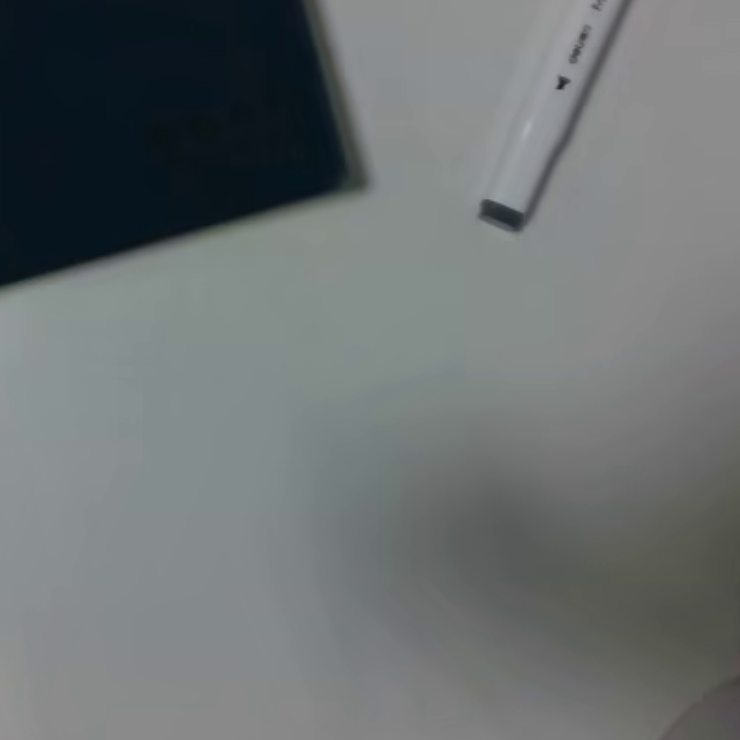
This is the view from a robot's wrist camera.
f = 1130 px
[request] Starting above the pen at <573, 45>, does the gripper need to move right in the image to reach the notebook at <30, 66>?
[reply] no
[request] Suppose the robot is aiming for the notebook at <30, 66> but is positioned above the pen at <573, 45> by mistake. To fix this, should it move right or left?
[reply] left
